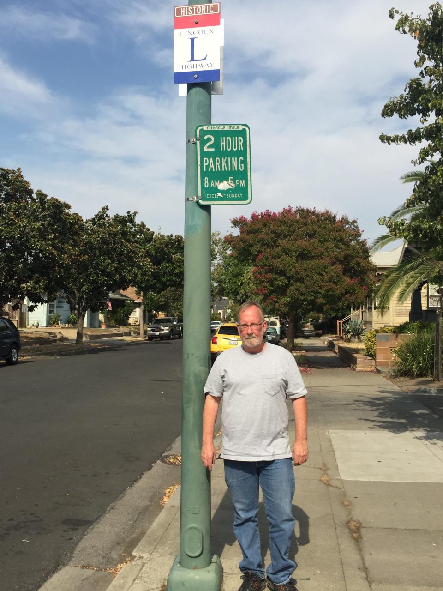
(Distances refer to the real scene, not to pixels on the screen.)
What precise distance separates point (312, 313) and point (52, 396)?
1088cm

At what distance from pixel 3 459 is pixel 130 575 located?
3597 millimetres

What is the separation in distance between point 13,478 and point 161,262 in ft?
138

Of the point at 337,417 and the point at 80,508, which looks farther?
the point at 337,417

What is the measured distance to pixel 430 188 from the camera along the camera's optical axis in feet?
22.0

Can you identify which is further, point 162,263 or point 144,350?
point 162,263

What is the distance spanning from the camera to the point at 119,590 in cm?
364

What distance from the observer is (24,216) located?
22.2 meters

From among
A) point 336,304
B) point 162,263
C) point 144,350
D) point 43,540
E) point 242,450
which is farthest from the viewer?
point 162,263

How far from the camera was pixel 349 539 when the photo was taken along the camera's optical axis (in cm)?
439

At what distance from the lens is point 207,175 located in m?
3.64

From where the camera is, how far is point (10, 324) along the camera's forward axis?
63.9 feet

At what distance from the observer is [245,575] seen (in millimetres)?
3582

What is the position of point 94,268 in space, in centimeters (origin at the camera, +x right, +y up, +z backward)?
(-667, 144, -3017)

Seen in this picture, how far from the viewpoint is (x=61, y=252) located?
23.2 m

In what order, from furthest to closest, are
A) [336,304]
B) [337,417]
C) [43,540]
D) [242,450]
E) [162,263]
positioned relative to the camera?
[162,263] > [336,304] > [337,417] > [43,540] > [242,450]

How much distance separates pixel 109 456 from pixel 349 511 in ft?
10.9

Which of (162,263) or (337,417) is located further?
(162,263)

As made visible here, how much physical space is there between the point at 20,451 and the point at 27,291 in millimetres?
16139

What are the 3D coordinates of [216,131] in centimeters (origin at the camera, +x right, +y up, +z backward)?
(-3, 104, -365)

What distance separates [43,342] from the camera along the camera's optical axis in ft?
101

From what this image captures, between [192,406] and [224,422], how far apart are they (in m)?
0.22

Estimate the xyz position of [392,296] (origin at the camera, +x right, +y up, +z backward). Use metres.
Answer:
(5.26, -0.02, -17.70)
